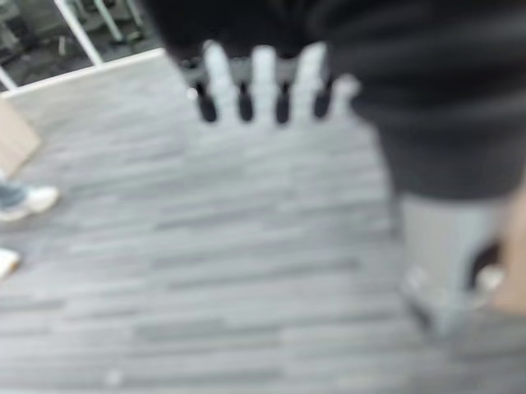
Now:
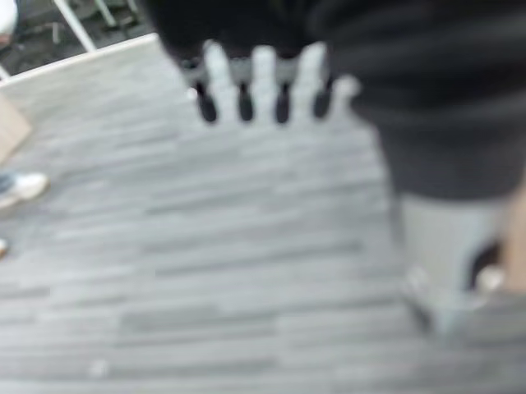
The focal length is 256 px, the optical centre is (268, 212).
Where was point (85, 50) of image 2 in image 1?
[91, 63]
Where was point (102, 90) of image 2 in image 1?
[109, 105]
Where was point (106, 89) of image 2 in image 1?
[113, 104]
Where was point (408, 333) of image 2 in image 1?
[402, 346]
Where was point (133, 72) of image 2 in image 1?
[139, 87]
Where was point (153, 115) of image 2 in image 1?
[160, 131]
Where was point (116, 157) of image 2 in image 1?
[125, 172]
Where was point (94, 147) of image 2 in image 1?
[103, 161]
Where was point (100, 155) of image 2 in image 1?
[109, 170]
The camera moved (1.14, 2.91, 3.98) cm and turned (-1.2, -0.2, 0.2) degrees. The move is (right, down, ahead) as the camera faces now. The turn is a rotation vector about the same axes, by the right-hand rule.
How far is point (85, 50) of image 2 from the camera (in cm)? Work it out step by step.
Same point in image 1: (91, 63)
Lens distortion: small
Without the rotation = (91, 63) rotated by (1.2, 0.2, -0.2) degrees = (90, 57)
Shift in y = 57 − 50 = 7 px, too small to triangulate
Estimated depth ≈ 188.3 cm
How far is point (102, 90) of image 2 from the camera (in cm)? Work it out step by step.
Same point in image 1: (109, 105)
Lens distortion: small
Without the rotation = (109, 105) rotated by (1.2, 0.2, -0.2) degrees = (108, 99)
Shift in y = 99 − 90 = 9 px, too small to triangulate
Estimated depth ≈ 134.2 cm
